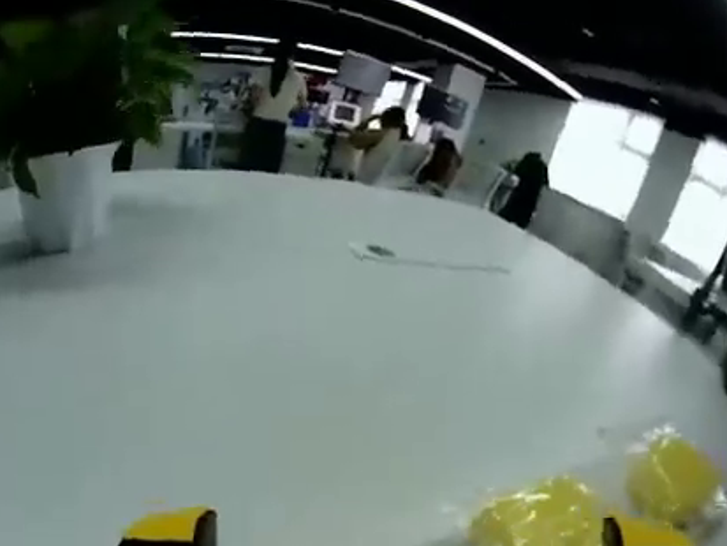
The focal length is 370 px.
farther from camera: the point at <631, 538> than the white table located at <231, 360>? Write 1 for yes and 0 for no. 0
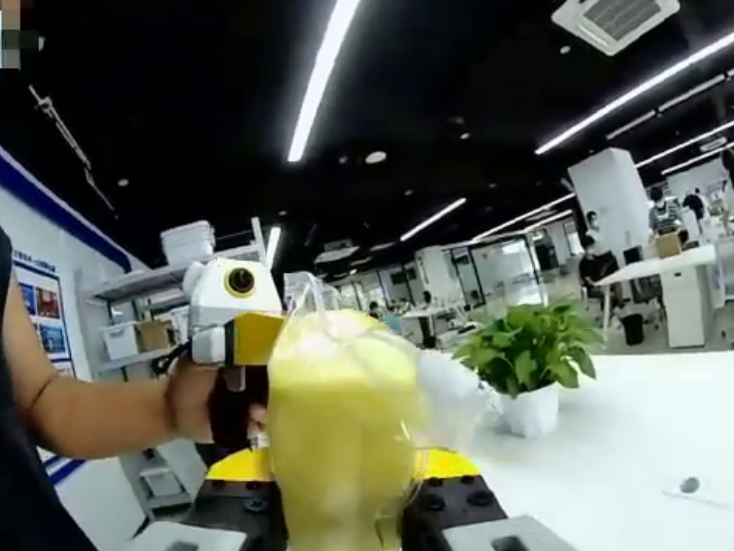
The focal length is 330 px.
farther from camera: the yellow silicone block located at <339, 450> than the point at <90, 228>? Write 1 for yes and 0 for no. 0
